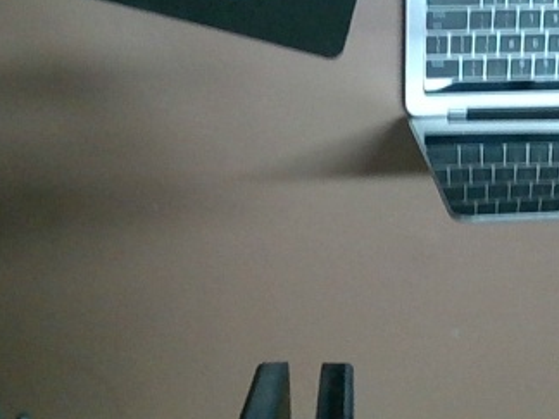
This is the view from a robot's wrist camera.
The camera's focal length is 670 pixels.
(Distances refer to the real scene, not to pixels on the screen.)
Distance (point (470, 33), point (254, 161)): 19.5 centimeters
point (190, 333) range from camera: 59.6 centimeters
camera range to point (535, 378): 59.8 centimeters
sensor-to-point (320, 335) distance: 59.1 centimeters
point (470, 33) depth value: 48.4 centimeters
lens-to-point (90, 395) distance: 62.4 centimeters
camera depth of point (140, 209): 55.6 centimeters
